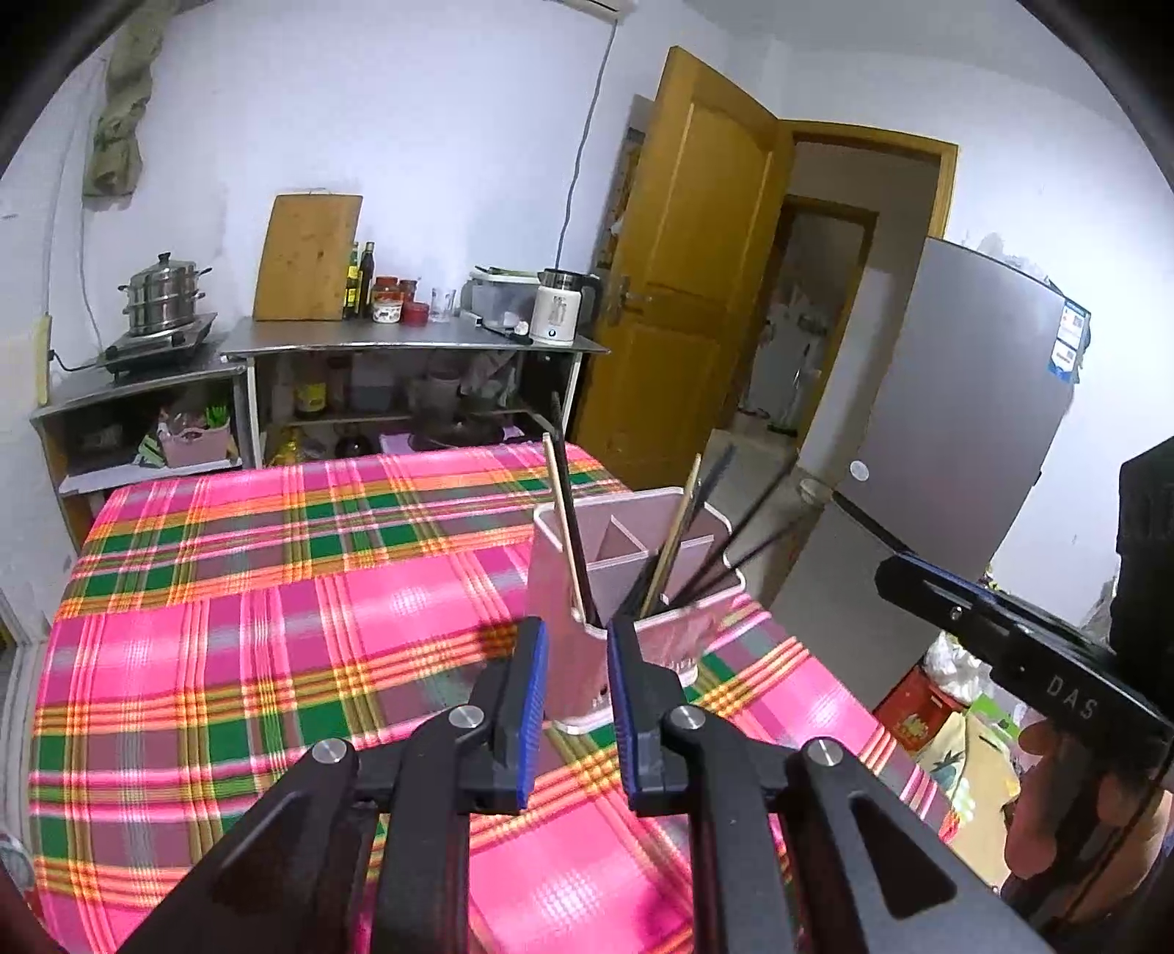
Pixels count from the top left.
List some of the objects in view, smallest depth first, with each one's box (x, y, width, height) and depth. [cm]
- chopstick: [543, 433, 57, 194], 23.0 cm
- chopstick: [638, 454, 63, 165], 30.5 cm
- chopstick: [617, 443, 119, 175], 32.2 cm
- pink plastic utensil holder: [527, 488, 218, 246], 34.2 cm
- wooden cutting board: [253, 194, 109, 127], 110.1 cm
- white electric kettle: [531, 269, 71, 77], 127.8 cm
- clear plastic container: [350, 352, 45, 61], 138.5 cm
- clear plastic container: [470, 269, 69, 60], 139.7 cm
- wooden door: [574, 48, 219, 441], 141.5 cm

